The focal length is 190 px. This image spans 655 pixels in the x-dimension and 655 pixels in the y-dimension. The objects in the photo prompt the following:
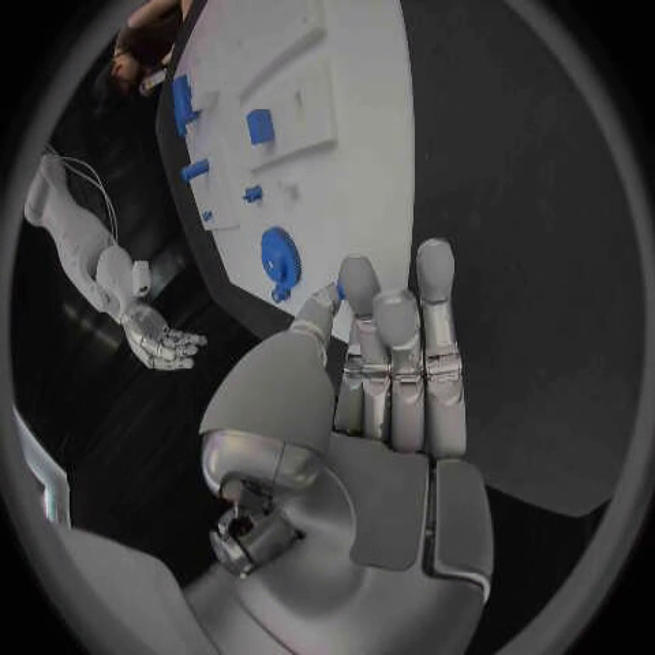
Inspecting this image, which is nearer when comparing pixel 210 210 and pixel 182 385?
pixel 210 210

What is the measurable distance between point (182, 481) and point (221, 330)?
0.679 meters

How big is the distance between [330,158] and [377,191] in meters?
0.040

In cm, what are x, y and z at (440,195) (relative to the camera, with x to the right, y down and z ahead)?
(6.7, -6.5, 8.9)

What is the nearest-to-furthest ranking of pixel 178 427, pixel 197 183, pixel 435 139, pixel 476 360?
pixel 435 139
pixel 476 360
pixel 197 183
pixel 178 427

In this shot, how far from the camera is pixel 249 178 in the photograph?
172mm

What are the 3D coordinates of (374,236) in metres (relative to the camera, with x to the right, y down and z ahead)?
(0.033, -0.055, 0.128)

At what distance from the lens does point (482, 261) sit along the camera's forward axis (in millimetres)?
91

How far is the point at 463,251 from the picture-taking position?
0.097 m

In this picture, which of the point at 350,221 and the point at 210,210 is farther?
the point at 210,210

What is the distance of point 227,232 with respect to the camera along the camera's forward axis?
0.904 feet

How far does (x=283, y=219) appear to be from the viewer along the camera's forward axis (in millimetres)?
177

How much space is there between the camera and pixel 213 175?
194 millimetres

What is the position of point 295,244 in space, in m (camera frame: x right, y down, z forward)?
(-0.036, -0.071, 0.186)

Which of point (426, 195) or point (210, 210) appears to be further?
point (210, 210)

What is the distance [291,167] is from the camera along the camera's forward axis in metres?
0.135

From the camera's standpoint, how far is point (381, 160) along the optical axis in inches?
3.74

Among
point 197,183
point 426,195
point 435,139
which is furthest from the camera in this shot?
point 197,183

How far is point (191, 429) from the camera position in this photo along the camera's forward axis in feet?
2.057

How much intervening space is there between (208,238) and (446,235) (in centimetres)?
46.3

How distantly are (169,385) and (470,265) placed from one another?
1.218 meters

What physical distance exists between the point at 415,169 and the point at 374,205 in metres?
0.034

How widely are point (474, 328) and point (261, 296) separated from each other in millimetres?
322
